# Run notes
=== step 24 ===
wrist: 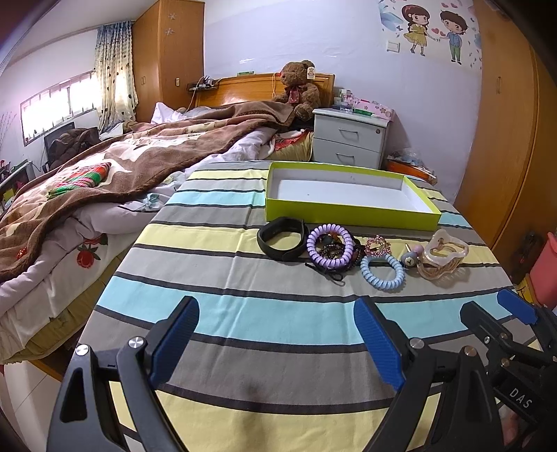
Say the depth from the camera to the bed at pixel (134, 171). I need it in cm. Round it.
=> 59
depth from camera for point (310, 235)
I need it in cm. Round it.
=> 24
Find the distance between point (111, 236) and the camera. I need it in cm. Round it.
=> 44
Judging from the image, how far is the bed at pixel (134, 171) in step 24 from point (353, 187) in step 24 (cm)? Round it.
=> 67
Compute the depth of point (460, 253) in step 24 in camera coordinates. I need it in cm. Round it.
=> 19
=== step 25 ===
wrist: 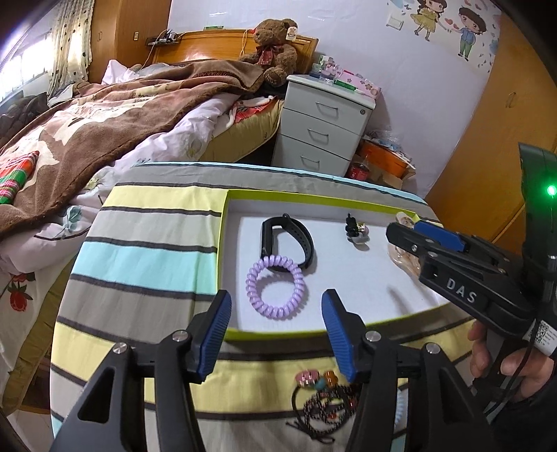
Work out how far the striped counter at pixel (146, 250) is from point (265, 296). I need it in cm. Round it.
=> 13
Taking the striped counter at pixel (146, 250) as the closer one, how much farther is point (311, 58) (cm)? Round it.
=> 72
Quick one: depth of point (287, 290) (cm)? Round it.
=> 20
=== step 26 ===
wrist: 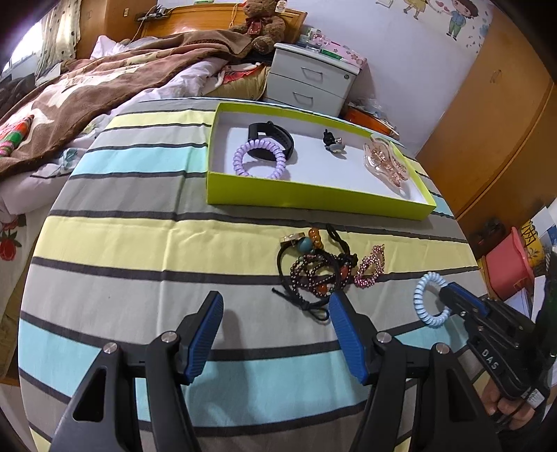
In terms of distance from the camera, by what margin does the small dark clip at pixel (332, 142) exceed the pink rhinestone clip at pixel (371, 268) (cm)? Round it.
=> 9
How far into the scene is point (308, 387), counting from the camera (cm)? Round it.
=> 11
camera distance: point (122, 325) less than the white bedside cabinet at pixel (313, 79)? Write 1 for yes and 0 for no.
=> 1
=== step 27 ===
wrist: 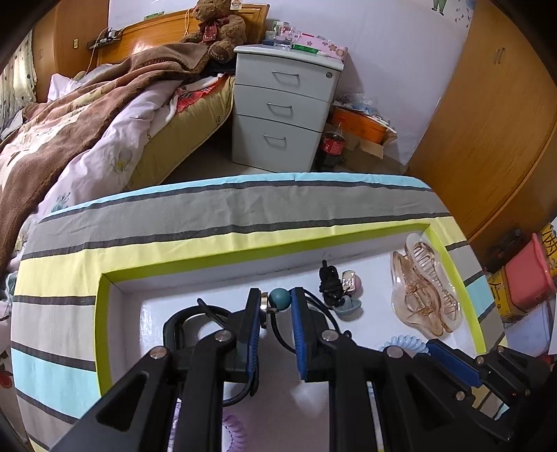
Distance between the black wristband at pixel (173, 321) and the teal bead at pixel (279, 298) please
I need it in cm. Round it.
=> 6
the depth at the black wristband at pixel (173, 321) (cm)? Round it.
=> 11
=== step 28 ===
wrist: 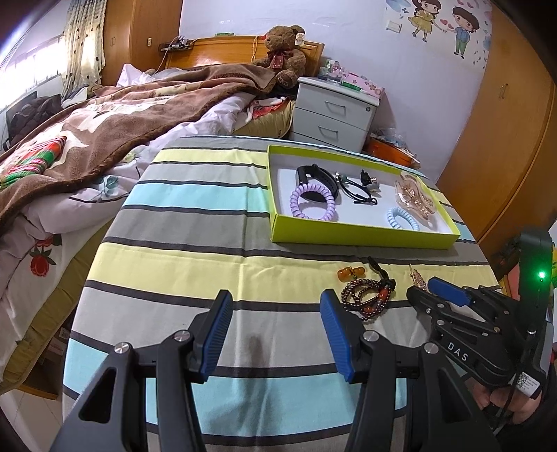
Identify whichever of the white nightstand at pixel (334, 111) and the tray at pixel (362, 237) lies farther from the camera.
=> white nightstand
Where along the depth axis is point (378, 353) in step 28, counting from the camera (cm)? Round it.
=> 6
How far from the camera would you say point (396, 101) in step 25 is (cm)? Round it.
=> 95
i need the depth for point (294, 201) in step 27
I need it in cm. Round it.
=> 20
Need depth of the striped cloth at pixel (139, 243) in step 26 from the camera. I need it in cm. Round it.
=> 14
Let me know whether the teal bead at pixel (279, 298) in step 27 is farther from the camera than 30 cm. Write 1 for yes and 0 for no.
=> 0
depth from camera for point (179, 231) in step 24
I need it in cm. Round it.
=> 27
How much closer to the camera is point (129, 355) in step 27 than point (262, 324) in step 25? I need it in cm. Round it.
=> 7
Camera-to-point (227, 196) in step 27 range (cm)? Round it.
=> 19
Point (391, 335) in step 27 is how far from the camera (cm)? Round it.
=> 14
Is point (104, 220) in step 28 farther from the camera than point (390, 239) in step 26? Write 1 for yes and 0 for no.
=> 1
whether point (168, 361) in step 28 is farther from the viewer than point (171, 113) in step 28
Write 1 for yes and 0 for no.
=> 0
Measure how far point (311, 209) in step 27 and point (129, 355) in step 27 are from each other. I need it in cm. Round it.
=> 20
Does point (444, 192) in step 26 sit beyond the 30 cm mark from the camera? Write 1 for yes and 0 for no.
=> 1
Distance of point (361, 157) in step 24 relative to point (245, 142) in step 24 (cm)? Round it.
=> 62
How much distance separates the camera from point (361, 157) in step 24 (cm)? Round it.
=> 101
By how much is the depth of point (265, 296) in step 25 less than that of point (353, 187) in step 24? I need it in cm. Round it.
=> 19
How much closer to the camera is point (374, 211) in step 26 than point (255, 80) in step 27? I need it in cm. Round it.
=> 43
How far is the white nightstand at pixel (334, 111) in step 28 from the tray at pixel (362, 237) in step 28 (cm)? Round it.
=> 92
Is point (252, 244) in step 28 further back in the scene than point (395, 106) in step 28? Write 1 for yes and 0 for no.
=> 0
